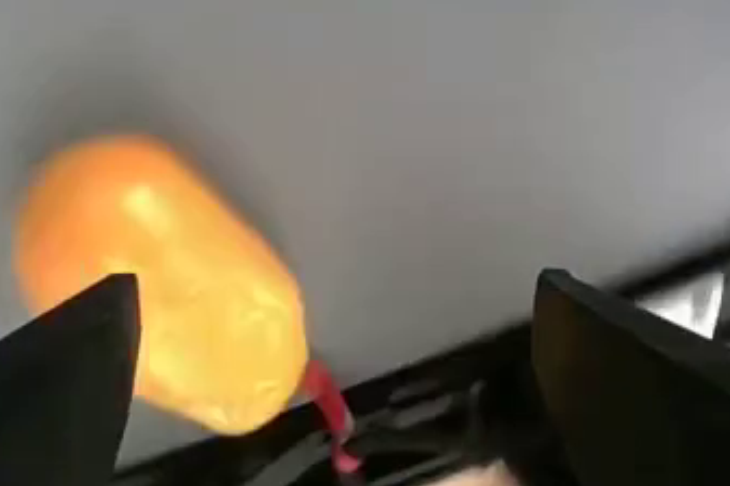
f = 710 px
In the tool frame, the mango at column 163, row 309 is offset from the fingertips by 4 cm to the left, 4 cm down and 7 cm forward.
